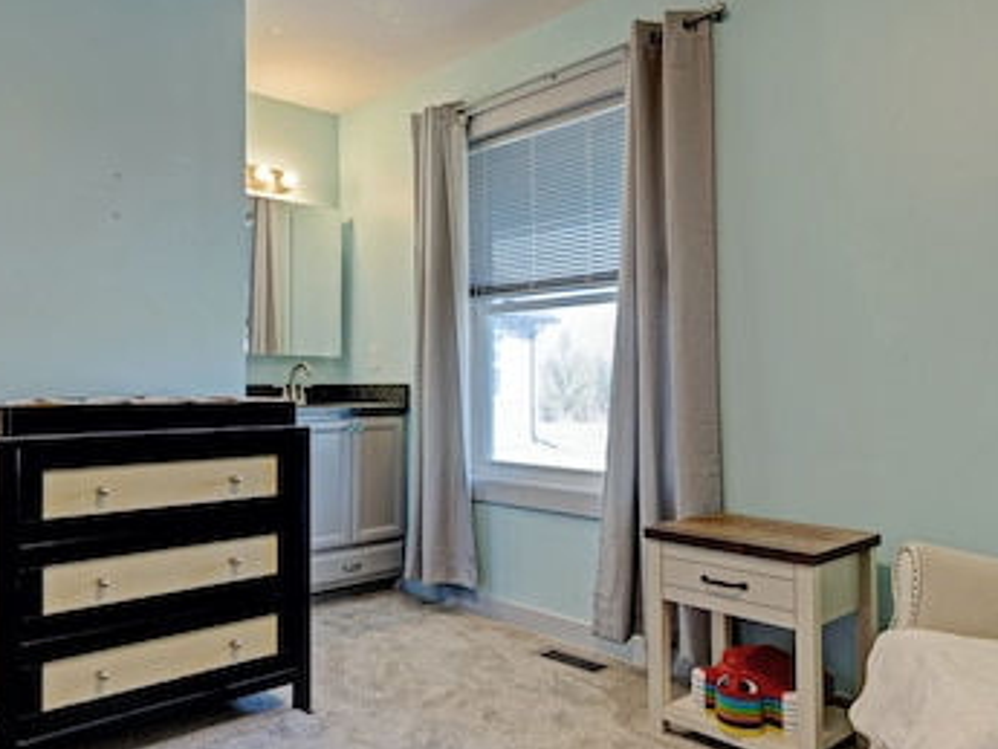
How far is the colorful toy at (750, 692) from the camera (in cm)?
232.8
